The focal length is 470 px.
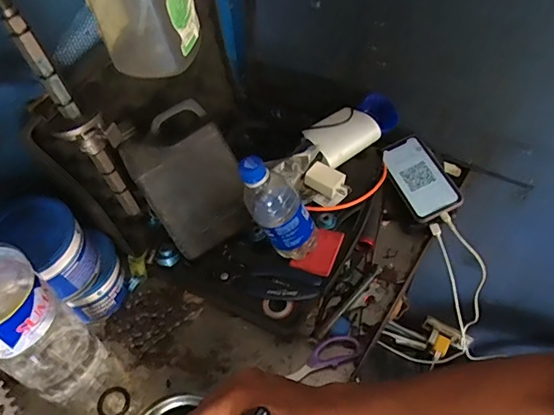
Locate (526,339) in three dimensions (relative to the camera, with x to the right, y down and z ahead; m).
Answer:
(0.543, 0.288, 1.017)

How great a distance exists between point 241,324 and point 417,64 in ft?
1.523

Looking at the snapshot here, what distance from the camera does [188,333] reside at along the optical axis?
2.132 ft

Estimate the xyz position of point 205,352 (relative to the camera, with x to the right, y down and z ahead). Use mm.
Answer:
(-97, 196, 629)

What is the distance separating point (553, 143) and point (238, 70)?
534 mm

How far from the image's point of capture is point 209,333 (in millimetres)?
647

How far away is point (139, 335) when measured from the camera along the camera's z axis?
642 mm

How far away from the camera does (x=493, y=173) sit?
0.766 metres

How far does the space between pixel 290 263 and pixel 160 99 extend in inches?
12.08

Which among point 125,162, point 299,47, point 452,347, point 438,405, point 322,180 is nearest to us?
point 438,405

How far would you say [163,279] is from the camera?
0.695 m

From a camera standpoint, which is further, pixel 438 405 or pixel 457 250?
pixel 457 250

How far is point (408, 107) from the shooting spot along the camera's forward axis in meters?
0.767

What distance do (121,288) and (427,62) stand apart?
558 millimetres

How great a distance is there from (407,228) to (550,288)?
12.93 inches

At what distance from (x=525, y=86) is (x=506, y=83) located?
0.092 ft

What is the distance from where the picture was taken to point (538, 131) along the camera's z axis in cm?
68.6

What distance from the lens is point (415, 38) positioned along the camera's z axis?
2.226 ft

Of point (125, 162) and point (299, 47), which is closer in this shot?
point (125, 162)

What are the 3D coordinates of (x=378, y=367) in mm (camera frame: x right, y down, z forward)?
(232, 368, 1073)

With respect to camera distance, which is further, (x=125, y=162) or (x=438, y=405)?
(x=125, y=162)

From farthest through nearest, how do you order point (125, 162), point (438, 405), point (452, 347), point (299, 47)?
point (452, 347)
point (299, 47)
point (125, 162)
point (438, 405)

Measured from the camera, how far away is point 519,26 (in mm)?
556
